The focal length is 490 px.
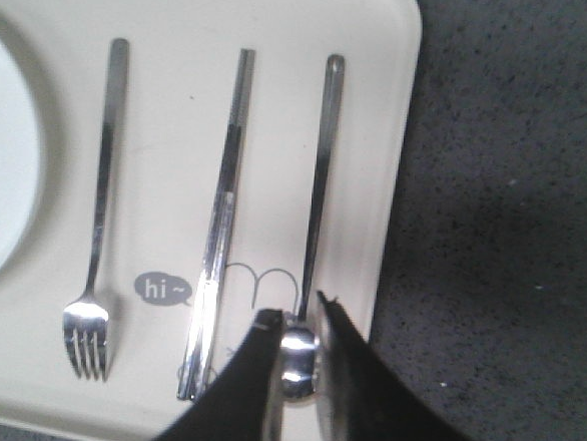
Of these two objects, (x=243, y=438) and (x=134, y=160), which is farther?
(x=134, y=160)

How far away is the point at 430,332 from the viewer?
0.258 meters

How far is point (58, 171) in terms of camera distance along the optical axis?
0.888 ft

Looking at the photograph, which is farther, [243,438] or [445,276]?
[445,276]

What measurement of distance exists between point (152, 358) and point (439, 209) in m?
0.171

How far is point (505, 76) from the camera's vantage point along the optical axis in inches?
9.92

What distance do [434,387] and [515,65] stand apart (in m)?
0.169

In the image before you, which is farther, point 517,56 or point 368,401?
point 517,56

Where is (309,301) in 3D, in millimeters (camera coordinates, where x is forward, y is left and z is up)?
(261, -8, -42)

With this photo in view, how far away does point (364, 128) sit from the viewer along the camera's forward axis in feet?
0.842

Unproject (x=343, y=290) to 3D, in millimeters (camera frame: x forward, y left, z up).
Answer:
(259, -26, -36)

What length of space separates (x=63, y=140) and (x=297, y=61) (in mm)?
134

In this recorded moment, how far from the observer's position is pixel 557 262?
9.90 inches

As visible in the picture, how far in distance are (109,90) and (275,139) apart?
0.094m

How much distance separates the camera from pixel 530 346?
253mm

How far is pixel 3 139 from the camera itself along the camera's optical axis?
267 millimetres

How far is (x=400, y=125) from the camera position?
9.72 inches

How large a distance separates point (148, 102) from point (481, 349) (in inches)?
8.54

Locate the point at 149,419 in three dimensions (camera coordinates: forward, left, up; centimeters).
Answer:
(26.9, 7.7, -10.7)

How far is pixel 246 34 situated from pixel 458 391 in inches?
8.48

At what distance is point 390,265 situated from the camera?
259 mm
